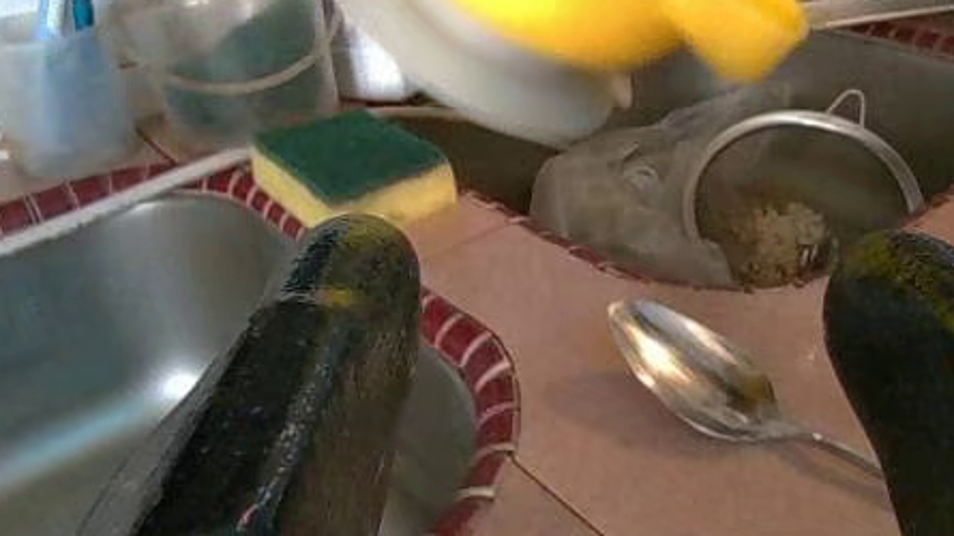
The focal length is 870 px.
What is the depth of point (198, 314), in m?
0.492
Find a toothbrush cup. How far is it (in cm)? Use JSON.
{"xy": [43, 91], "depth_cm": 45.0}
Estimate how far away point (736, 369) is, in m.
0.287
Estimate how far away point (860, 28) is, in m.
0.705
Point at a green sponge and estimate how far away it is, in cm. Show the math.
Position in the image: (352, 166)
Endpoints: (251, 170), (451, 165)
Size in the image = √((451 - 251)² + (170 - 165)²) = 200 px
Real size ≈ 10.4 cm
Depth = focal length · real size / size in the image = 870 · 10.4 / 200 = 45.2 cm
